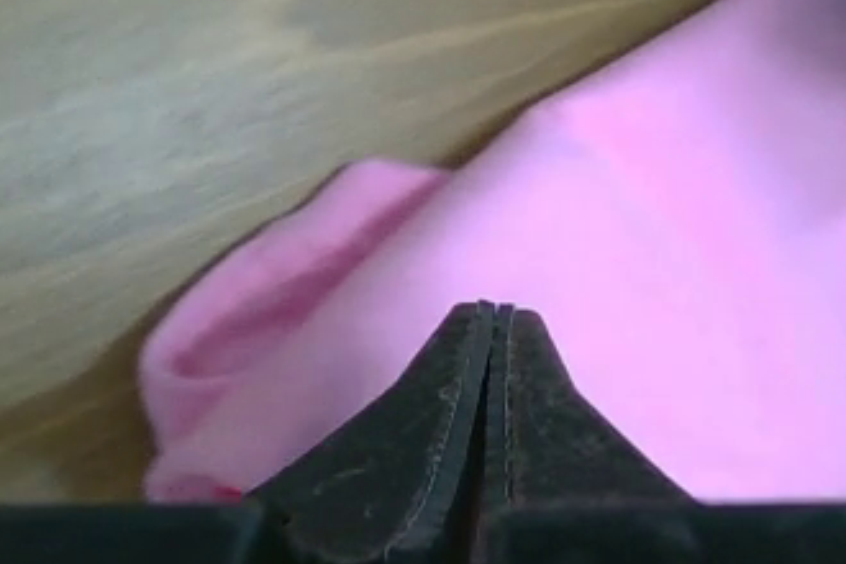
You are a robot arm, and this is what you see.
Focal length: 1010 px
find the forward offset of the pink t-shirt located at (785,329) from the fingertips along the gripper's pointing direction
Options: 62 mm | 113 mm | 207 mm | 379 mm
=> 62 mm
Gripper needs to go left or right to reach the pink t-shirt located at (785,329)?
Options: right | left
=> right
